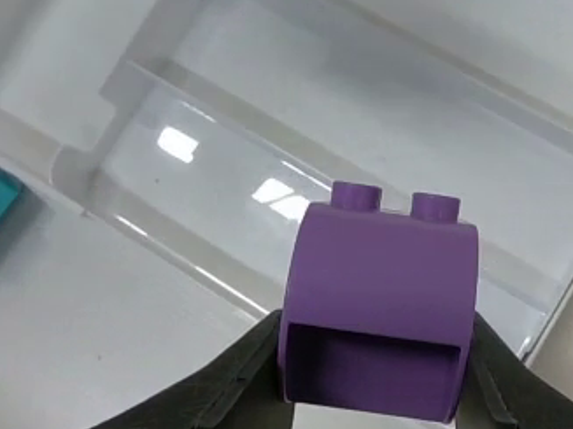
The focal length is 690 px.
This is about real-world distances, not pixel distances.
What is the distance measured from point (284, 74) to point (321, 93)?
0.025m

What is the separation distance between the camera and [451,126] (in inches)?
14.45

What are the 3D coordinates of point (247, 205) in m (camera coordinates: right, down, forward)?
(-0.020, -0.005, 0.392)

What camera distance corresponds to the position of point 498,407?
0.087 m

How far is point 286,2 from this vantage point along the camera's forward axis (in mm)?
407

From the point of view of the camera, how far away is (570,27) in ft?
1.176

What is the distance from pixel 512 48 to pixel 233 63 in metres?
0.159

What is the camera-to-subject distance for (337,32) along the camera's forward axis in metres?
0.396

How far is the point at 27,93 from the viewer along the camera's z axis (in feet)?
1.466

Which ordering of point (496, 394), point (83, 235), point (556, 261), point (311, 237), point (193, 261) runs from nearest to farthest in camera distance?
1. point (496, 394)
2. point (311, 237)
3. point (556, 261)
4. point (193, 261)
5. point (83, 235)

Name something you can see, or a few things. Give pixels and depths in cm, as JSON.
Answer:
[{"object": "purple brick", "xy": [382, 295], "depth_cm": 11.2}]

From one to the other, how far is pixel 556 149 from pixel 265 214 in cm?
16.2

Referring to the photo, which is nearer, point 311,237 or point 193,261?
point 311,237

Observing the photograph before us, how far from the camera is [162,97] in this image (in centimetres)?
41.9

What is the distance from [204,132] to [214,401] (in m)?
0.323

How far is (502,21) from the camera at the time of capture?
0.370 metres

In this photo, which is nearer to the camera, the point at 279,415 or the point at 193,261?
the point at 279,415

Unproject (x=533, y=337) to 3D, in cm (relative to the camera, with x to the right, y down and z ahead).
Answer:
(12.3, 6.1, 32.8)
